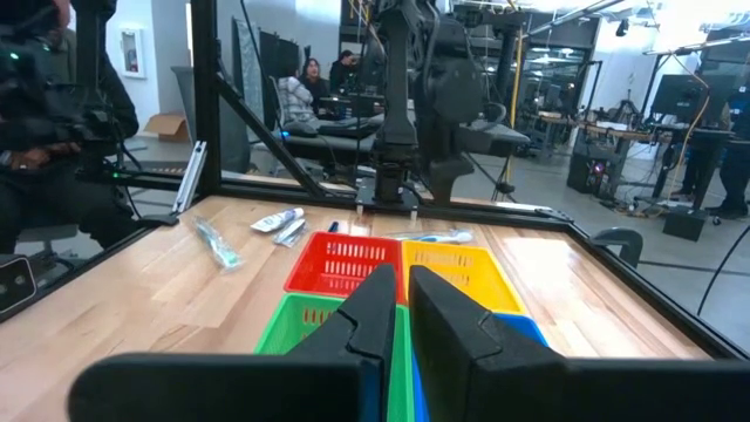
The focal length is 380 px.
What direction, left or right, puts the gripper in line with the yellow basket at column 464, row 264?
right
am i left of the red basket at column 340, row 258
No.
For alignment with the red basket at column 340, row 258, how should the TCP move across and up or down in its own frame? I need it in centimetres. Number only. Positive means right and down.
(-5.4, 17.1)
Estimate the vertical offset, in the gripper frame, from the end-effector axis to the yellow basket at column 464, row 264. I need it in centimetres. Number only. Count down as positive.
17.8
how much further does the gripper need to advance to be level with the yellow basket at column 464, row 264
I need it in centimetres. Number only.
34.1
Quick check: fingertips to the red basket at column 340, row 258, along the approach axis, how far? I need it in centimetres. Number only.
34.3
